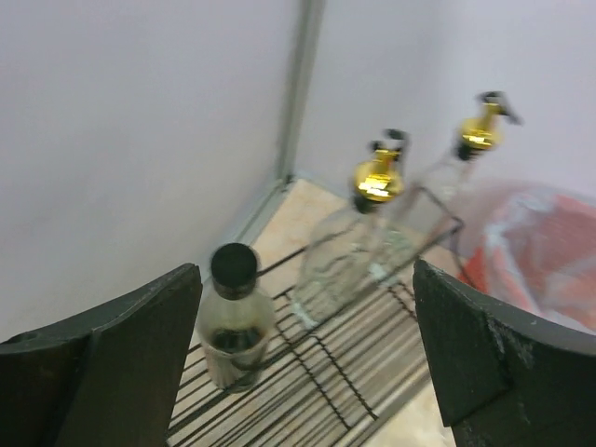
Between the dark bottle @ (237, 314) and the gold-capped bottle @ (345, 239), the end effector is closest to the dark bottle.
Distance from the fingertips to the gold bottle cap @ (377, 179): 13.3 centimetres.
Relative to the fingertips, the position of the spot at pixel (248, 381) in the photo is lower.
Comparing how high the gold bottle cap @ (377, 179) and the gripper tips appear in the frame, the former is higher.
